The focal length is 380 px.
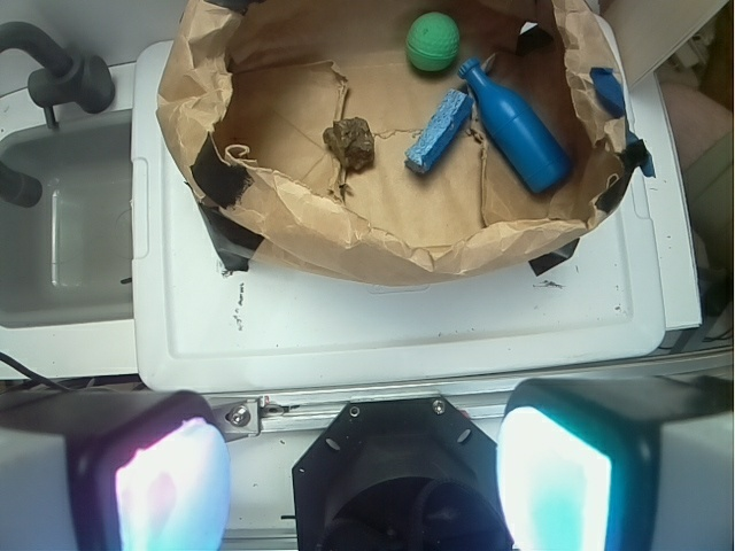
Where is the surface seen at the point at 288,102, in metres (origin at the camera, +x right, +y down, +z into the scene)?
(-0.047, -0.140, 0.293)

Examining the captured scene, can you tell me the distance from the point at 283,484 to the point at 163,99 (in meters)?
0.263

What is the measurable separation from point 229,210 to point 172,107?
65mm

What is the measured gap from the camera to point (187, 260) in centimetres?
28.8

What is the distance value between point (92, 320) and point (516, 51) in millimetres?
405

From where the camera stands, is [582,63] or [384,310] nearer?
[582,63]

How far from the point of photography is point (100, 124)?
12.62 inches

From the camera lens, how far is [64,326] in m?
0.299

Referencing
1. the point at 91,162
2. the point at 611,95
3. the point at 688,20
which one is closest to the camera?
the point at 611,95

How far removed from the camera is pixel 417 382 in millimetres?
274

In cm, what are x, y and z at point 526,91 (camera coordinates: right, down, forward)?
(13.9, -14.9, 28.6)

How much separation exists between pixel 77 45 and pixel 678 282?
52.7 centimetres

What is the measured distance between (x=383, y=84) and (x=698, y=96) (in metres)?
0.437

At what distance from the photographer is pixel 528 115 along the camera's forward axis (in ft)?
0.846

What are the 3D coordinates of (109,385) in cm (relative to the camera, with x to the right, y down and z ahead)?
(-19.2, 8.3, 29.4)

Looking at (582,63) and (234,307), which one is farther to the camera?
(234,307)

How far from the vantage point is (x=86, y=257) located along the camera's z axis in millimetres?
338

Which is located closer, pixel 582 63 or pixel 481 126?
pixel 582 63

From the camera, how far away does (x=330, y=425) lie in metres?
0.261

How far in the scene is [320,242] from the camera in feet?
0.549

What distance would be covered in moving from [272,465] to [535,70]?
361mm

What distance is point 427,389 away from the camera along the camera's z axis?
0.271m

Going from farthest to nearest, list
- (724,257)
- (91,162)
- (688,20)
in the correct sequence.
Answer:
(724,257), (91,162), (688,20)
